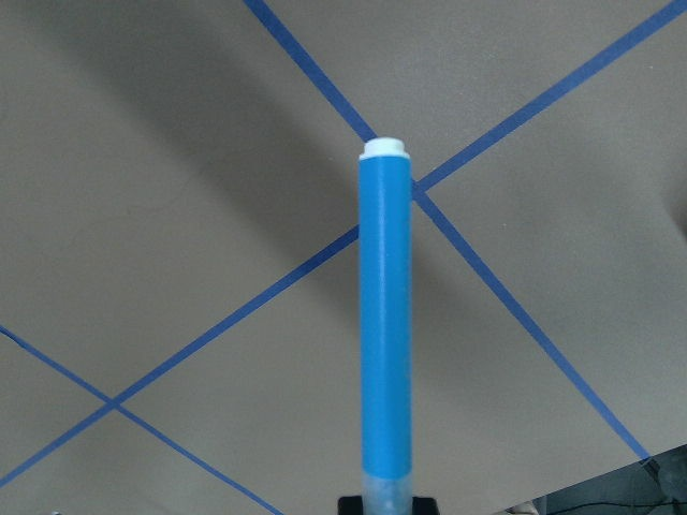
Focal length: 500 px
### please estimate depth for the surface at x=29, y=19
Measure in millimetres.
320 millimetres

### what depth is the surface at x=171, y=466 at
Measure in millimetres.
586 millimetres

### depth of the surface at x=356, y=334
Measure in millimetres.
452 millimetres

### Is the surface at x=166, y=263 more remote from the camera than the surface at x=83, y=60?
yep

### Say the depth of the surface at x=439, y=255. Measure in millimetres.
401 millimetres

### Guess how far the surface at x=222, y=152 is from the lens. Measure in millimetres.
362 millimetres

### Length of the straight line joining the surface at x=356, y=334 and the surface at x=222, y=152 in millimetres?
199 millimetres

